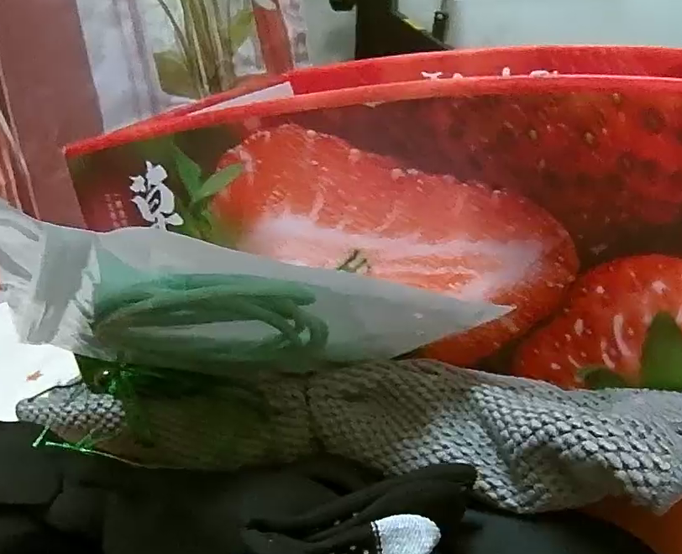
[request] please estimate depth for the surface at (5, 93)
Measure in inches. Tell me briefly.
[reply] From the viewpoint of this photo, the surface at (5, 93) is 19.7in away.
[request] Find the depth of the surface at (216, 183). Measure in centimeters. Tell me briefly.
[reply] The surface at (216, 183) appears at a camera distance of 25.8cm.
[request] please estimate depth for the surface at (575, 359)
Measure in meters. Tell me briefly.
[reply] The surface at (575, 359) sits 0.213m from the camera.
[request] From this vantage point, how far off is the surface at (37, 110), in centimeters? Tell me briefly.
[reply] Relative to the camera, the surface at (37, 110) sits at a depth of 53.3cm.
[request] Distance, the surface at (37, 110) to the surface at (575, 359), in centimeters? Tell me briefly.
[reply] Taking depth into account, the surface at (37, 110) and the surface at (575, 359) are 52.4cm apart.
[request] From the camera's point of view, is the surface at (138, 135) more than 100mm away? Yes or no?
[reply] Yes.
